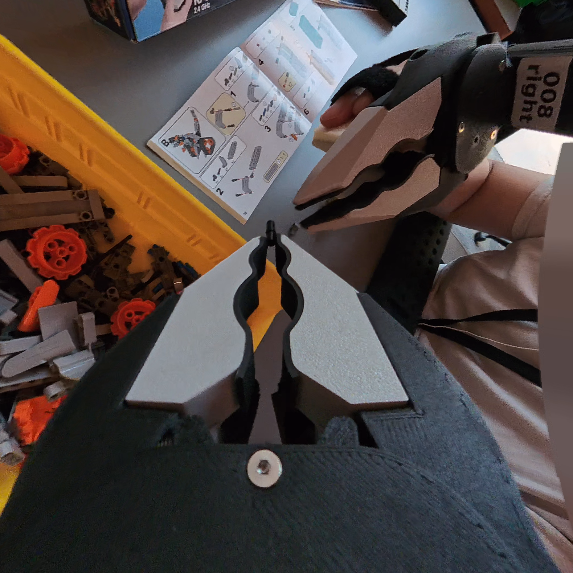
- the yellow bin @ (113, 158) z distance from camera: 18.6 centimeters.
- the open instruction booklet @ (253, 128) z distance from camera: 32.5 centimeters.
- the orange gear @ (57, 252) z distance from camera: 20.2 centimeters.
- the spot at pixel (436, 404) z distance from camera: 6.7 centimeters.
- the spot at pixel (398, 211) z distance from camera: 18.0 centimeters.
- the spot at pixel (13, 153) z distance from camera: 19.5 centimeters.
